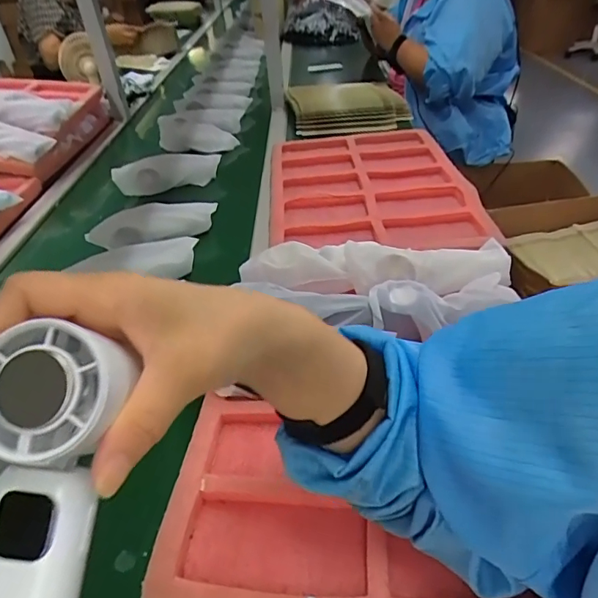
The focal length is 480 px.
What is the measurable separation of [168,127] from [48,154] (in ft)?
0.825

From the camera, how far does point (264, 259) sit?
1.911 ft

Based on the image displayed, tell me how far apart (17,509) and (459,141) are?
1.443m

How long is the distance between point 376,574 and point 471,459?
0.133 meters

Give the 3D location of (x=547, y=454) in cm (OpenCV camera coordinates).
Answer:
(12.3, 7.7, 23.8)

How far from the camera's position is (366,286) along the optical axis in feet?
1.781

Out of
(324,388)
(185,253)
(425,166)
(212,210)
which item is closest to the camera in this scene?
(324,388)

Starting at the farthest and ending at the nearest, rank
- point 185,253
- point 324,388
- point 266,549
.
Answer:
point 185,253
point 266,549
point 324,388

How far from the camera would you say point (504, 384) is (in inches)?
10.59

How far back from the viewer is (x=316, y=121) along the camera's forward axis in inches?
42.02

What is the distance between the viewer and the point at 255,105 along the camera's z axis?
1.408 metres

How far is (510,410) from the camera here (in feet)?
0.868

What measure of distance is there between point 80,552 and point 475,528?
0.689 ft

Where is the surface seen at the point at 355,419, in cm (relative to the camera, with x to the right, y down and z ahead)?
(3.7, 7.8, 30.9)

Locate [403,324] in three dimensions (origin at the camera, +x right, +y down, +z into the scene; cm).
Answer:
(10.9, 2.6, 50.1)

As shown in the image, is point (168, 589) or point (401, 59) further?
point (401, 59)

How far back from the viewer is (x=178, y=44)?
1709 mm

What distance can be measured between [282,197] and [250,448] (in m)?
0.498

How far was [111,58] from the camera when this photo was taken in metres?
1.129

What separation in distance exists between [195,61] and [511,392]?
230.8 cm

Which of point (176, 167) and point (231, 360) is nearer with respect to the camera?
point (231, 360)

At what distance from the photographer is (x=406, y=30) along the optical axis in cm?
116.9
